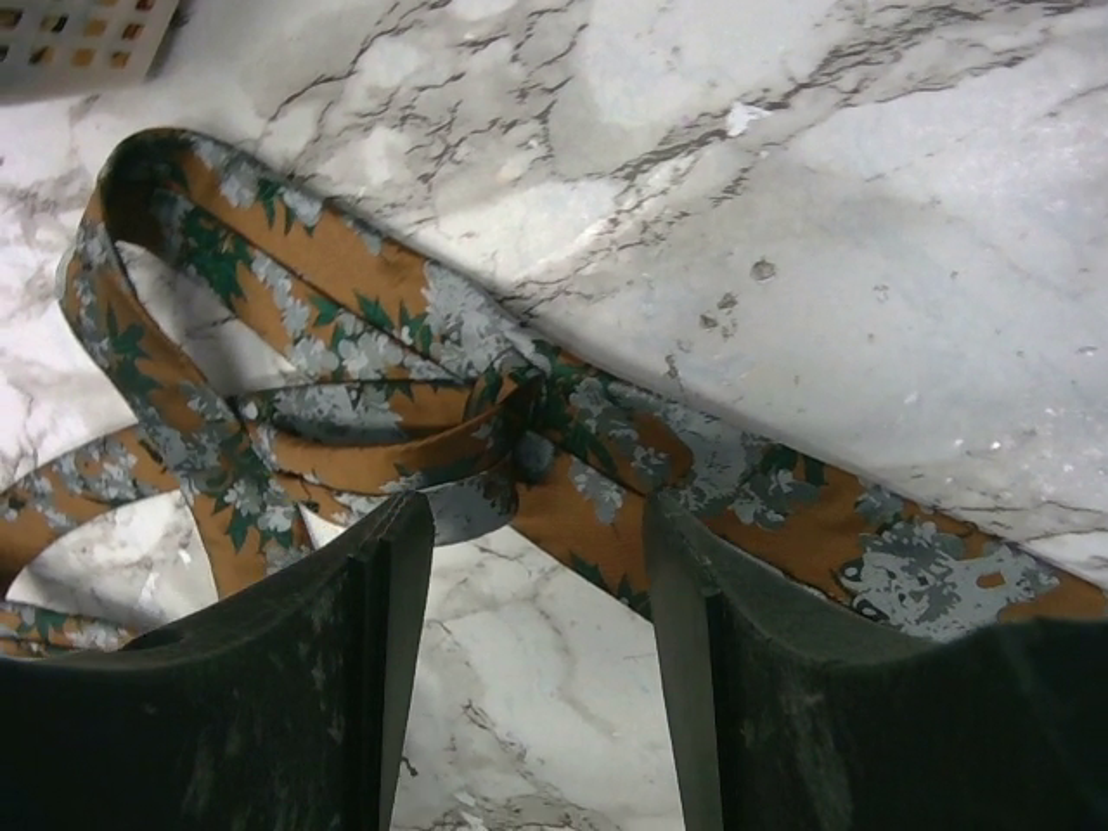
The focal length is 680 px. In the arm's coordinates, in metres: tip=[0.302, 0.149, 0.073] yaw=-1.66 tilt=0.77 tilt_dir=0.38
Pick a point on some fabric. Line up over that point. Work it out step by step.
Fabric: at (428, 393)
Going straight down, the gripper lands at: (606, 457)
Error right in the image ≈ -0.055 m
Error up in the image ≈ 0.016 m
Image right, in the arm's axes = (cos(yaw), sin(yaw)) = (cos(-1.66), sin(-1.66)) = (-0.089, -0.996)
Image up, in the arm's axes = (-sin(yaw), cos(yaw)) = (0.996, -0.089)
Move = error right × image right + error up × image up = -0.055 × (-0.089, -0.996) + 0.016 × (0.996, -0.089) = (0.021, 0.053) m
New position = tip + move = (0.302, 0.149) + (0.021, 0.053) = (0.323, 0.202) m
Length of the move = √(0.021² + 0.053²) = 0.057 m
Lined up before the move (within 0.02 m)? 0.057 ≥ 0.02, so no
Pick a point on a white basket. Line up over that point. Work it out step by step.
White basket: at (63, 47)
Going straight down, the gripper lands at: (606, 457)
Error right in the image ≈ -0.149 m
Error up in the image ≈ 0.118 m
Image right, in the arm's axes = (cos(yaw), sin(yaw)) = (cos(-1.66), sin(-1.66)) = (-0.089, -0.996)
Image up, in the arm's axes = (-sin(yaw), cos(yaw)) = (0.996, -0.089)
Move = error right × image right + error up × image up = -0.149 × (-0.089, -0.996) + 0.118 × (0.996, -0.089) = (0.131, 0.138) m
New position = tip + move = (0.302, 0.149) + (0.131, 0.138) = (0.433, 0.287) m
Length of the move = √(0.131² + 0.138²) = 0.190 m
Lined up before the move (within 0.02 m)? 0.190 ≥ 0.02, so no
